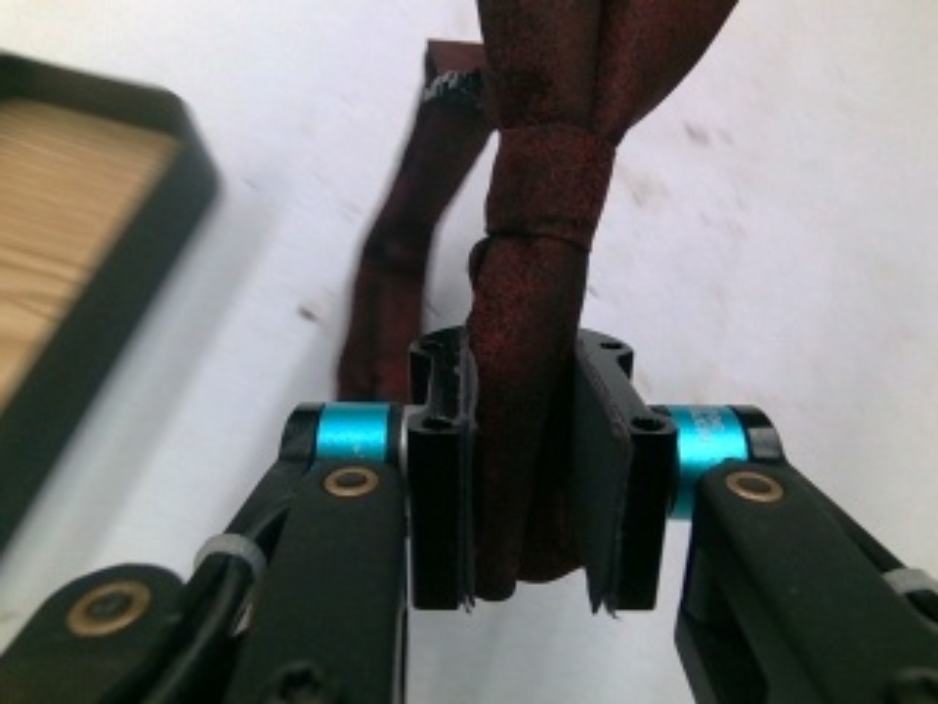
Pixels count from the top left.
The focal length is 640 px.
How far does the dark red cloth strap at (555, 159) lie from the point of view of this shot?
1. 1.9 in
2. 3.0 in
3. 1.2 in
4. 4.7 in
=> 2. 3.0 in
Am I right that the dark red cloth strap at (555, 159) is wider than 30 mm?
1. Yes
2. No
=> 2. No
